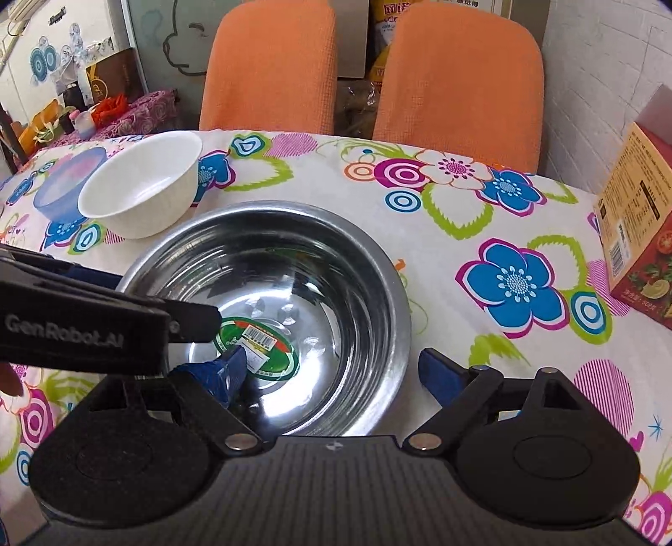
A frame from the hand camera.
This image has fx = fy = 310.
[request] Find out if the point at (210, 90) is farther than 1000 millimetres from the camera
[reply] no
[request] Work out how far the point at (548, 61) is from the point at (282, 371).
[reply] approximately 116.7 centimetres
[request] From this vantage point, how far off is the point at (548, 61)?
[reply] approximately 67.4 centimetres
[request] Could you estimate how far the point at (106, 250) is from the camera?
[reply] approximately 21.8 centimetres
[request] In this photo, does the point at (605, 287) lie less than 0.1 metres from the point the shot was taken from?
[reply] no
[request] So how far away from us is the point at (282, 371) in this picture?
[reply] approximately 15.9 centimetres
